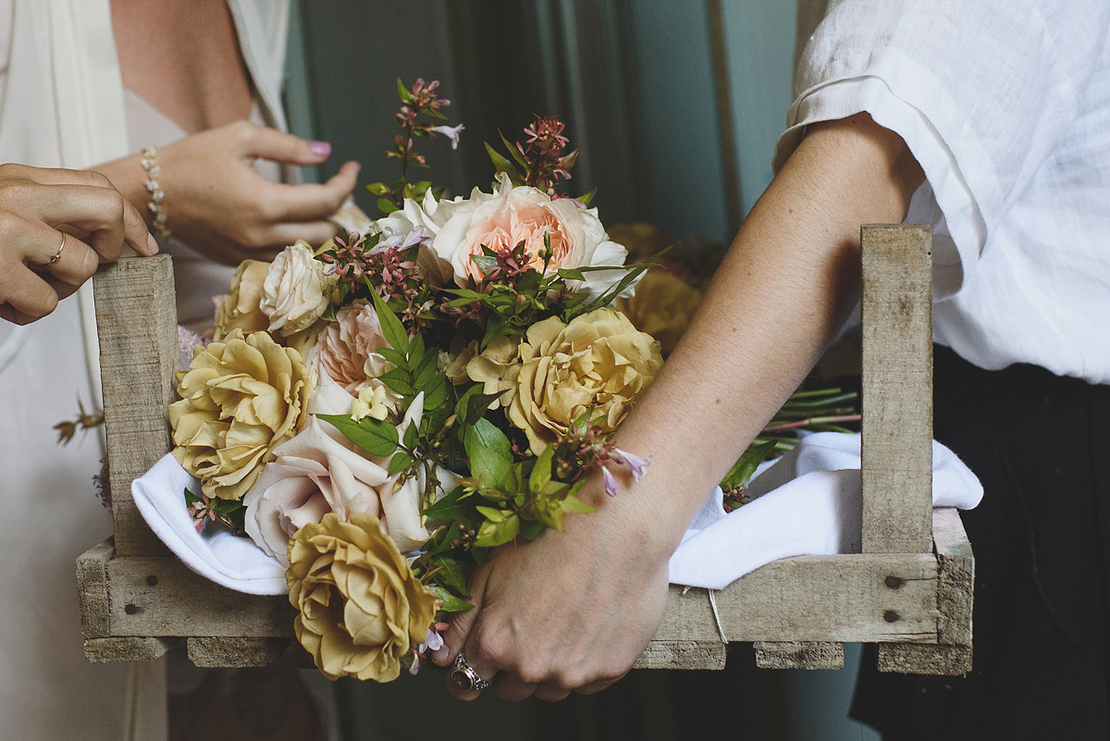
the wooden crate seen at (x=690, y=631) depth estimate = 52.8 centimetres.
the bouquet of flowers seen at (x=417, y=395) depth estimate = 53.0 centimetres.
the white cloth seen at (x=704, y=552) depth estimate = 51.9 centimetres.
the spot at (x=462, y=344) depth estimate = 57.7 centimetres.
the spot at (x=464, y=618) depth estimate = 52.4 centimetres.
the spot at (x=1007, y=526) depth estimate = 68.0 centimetres.
